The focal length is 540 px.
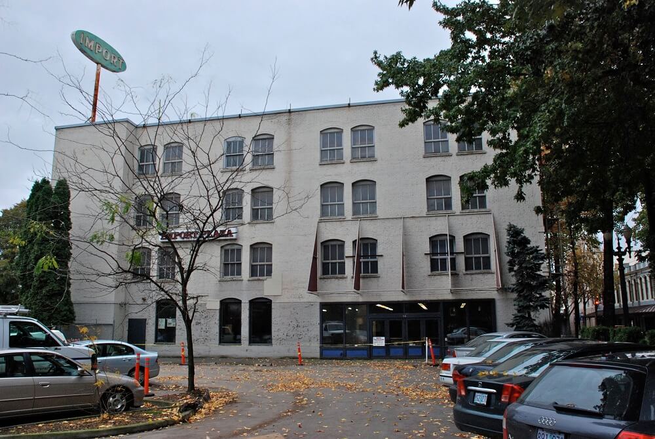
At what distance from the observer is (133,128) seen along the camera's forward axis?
3231 centimetres

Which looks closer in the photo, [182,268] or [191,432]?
[191,432]

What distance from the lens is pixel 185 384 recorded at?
17.3 meters

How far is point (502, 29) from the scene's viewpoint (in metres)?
16.2

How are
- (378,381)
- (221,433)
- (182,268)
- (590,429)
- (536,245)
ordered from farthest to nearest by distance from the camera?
(536,245), (378,381), (182,268), (221,433), (590,429)

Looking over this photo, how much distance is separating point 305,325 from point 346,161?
9193mm

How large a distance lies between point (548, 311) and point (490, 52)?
48.6 ft

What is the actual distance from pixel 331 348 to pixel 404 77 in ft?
52.3

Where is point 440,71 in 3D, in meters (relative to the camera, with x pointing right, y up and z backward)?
(3.54, 4.63, -16.88)

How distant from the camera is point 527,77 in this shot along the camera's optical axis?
14.9 metres

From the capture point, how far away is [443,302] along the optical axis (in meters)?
27.6

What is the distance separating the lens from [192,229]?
2947 cm

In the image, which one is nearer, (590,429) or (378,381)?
(590,429)

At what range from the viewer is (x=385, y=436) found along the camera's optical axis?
9.12 metres

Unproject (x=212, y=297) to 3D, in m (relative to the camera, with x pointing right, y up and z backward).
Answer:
(-6.45, -4.37, -30.27)

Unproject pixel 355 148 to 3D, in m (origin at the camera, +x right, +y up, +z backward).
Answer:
(1.56, 3.95, -30.12)

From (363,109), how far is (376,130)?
1.46 m

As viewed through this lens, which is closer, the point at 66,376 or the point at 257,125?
the point at 66,376

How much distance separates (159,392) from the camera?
1489 centimetres

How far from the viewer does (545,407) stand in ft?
16.8

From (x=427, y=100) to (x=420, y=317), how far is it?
1349 centimetres

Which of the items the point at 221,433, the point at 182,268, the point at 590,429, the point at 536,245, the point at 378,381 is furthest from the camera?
the point at 536,245

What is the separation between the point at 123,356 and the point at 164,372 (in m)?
6.06
